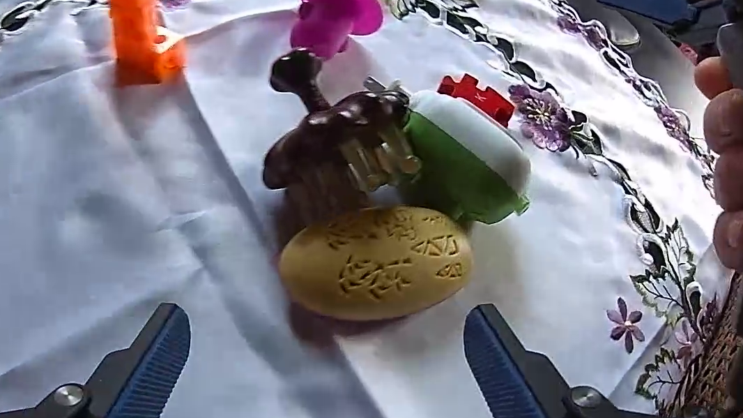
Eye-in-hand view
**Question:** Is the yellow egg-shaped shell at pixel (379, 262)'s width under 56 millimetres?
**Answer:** Yes.

